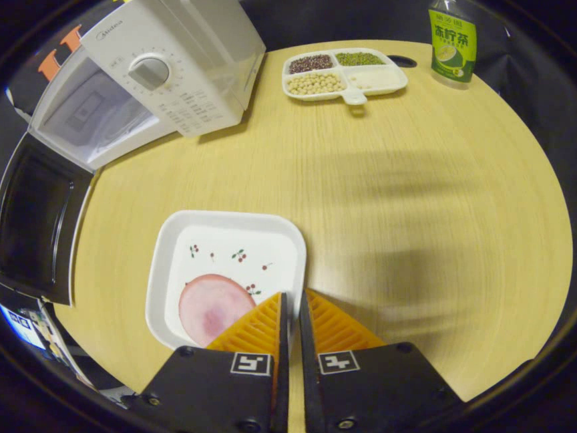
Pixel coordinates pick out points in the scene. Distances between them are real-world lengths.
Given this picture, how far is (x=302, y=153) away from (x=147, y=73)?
0.179m

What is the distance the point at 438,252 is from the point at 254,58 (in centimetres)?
37.8

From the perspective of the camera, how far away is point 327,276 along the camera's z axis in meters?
0.150

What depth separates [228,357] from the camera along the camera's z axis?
2.56 inches

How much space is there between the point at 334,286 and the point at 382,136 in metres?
0.157

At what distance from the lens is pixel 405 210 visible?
0.148 meters

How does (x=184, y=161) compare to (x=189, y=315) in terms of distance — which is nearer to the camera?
(x=189, y=315)

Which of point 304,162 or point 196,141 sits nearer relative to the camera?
point 304,162

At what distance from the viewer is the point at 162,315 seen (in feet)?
0.546

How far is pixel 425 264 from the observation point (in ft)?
0.425

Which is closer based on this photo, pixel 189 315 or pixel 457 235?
pixel 457 235

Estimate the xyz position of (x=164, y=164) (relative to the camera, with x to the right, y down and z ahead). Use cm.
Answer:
(-18.0, -8.6, 26.5)

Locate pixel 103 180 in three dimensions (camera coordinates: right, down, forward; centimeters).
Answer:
(-40.9, -8.7, 33.2)

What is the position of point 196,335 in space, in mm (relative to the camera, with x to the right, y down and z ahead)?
(-81, 119, 148)

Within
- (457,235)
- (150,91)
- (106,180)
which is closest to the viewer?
(457,235)

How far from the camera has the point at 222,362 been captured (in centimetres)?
6.1

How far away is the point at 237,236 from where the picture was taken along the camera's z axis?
0.182 meters

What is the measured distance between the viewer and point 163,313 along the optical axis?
0.167m

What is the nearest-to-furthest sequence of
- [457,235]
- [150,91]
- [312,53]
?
[457,235]
[150,91]
[312,53]

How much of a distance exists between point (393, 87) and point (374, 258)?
20.8cm

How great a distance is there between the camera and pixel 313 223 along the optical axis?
0.551 feet

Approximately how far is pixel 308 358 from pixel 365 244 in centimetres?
10.1

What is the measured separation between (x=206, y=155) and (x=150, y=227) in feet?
0.409
